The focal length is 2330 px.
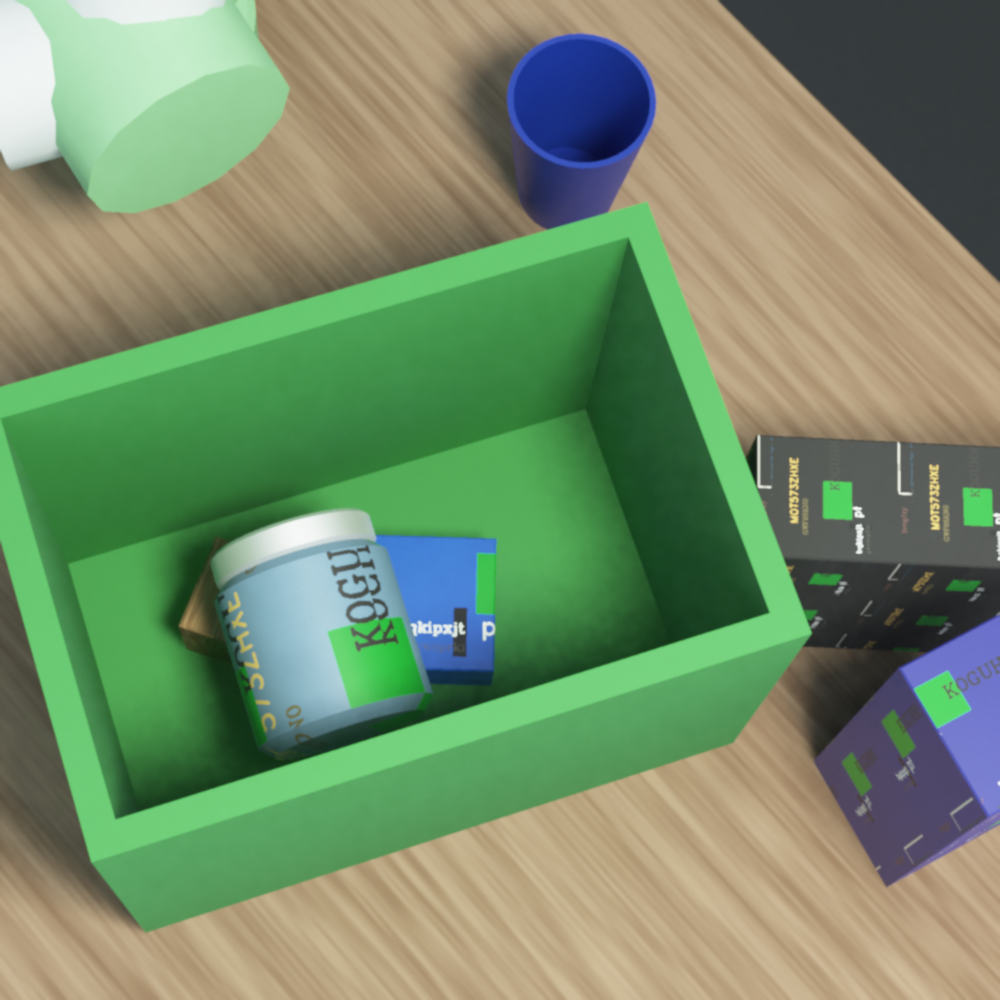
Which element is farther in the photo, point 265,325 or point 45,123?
point 45,123

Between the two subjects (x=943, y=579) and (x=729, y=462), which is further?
(x=943, y=579)

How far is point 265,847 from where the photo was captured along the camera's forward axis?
997 millimetres

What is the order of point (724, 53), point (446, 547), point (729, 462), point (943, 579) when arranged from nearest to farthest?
point (729, 462)
point (943, 579)
point (446, 547)
point (724, 53)

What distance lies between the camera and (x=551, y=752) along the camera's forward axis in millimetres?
1007

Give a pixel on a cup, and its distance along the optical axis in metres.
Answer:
[576, 122], 1.219 metres

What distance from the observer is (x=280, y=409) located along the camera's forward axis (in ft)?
3.450

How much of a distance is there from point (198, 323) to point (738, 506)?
0.367m

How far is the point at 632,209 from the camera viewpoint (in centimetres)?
99.6

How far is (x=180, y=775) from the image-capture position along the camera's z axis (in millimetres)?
1131

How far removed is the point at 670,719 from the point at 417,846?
170 mm

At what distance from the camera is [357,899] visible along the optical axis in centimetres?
112.0

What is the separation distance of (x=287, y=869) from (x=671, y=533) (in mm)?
236

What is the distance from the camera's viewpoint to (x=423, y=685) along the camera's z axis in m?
1.047

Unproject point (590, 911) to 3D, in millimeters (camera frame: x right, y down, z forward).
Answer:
(44, 199, 1124)

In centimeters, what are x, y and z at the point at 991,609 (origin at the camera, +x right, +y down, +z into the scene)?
(23.0, 5.1, 108.9)

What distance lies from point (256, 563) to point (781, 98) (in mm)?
421

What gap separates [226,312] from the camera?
1.208 meters
